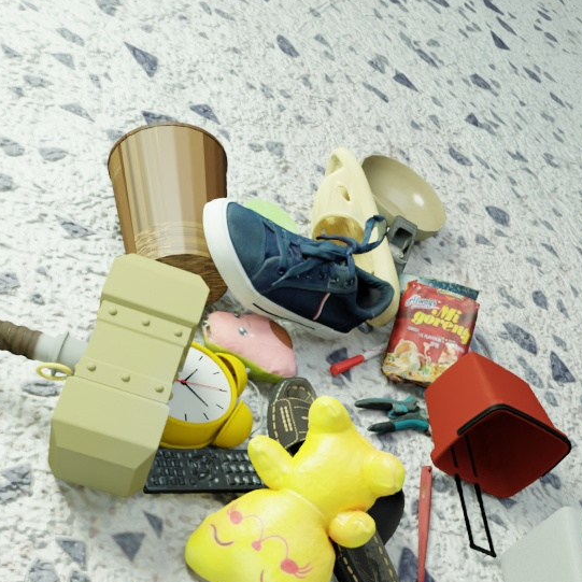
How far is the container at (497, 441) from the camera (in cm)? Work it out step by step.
Opposite edges: (554, 426), (470, 546)
Real size across the view ≈ 16.7 cm
Size in the image = √((554 − 470)² + (546 − 426)²) = 146 px
Focal length ≈ 990 px
Depth = focal length × real size ÷ size in the image = 990 × 16.7 ÷ 146 = 113.2 cm
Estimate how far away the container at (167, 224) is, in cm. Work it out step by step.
Opposite edges: (208, 131), (208, 305)
Real size across the view ≈ 18.6 cm
Size in the image = 305 − 131 = 174 px
Depth = focal length × real size ÷ size in the image = 990 × 18.6 ÷ 174 = 105.8 cm
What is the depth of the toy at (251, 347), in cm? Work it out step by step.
Opposite edges: (210, 312), (296, 375)
Real size across the view ≈ 11.3 cm
Size in the image = √((296 − 210)² + (375 − 312)²) = 107 px
Depth = focal length × real size ÷ size in the image = 990 × 11.3 ÷ 107 = 104.6 cm
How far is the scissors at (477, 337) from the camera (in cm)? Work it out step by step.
Opposite edges: (441, 280), (493, 360)
Real size across the view ≈ 13.3 cm
Size in the image = √((493 − 441)² + (360 − 280)²) = 95 px
Depth = focal length × real size ÷ size in the image = 990 × 13.3 ÷ 95 = 138.6 cm
